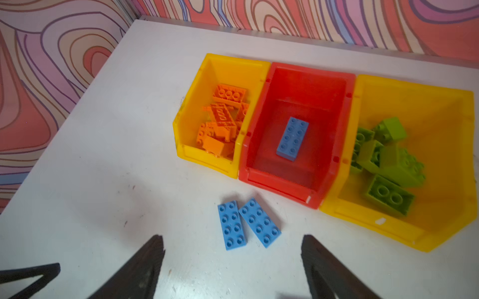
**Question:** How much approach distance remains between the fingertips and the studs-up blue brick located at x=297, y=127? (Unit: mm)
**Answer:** The approach-axis offset between the TCP and the studs-up blue brick located at x=297, y=127 is 217 millimetres.

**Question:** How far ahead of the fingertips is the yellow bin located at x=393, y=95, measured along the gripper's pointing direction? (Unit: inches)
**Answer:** The yellow bin located at x=393, y=95 lies ahead of the gripper tips, along the gripper axis, by 7.0 inches.

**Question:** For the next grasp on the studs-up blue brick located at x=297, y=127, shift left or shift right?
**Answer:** To reach the studs-up blue brick located at x=297, y=127, the hand has to go right.

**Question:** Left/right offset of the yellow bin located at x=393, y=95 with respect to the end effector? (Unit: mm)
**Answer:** The lateral offset of the yellow bin located at x=393, y=95 from the gripper fingertips is 222 millimetres to the right.

